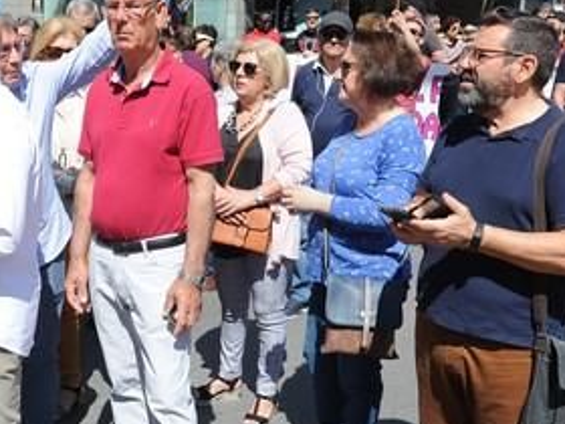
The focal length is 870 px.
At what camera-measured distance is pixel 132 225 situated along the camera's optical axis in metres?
3.03

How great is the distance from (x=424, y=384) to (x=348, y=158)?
3.02ft

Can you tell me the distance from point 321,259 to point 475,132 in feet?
3.67

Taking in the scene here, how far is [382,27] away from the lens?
11.3 feet

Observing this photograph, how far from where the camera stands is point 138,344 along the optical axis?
3.18 meters

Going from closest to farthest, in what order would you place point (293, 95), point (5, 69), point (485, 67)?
point (485, 67), point (5, 69), point (293, 95)

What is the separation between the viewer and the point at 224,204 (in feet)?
10.4

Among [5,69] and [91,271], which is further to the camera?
[5,69]

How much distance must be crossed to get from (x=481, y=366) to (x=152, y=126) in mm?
1336

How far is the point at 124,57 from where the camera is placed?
3.08 m

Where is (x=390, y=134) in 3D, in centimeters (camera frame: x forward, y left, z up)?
(341, -40, 30)

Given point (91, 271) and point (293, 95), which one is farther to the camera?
point (293, 95)

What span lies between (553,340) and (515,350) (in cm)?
12

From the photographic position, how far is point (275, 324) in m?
4.50

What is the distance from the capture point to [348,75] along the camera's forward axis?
3448mm

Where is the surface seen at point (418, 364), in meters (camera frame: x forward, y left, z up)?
(3.13, -0.46, -0.53)

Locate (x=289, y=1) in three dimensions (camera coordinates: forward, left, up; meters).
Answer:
(30.61, -0.19, 7.38)

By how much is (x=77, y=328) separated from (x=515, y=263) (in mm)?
2624

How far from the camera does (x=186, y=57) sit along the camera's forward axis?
7.26m

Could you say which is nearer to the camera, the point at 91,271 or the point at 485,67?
the point at 485,67

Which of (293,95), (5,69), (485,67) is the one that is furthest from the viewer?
(293,95)

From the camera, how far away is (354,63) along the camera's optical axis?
134 inches

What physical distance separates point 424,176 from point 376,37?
67 centimetres
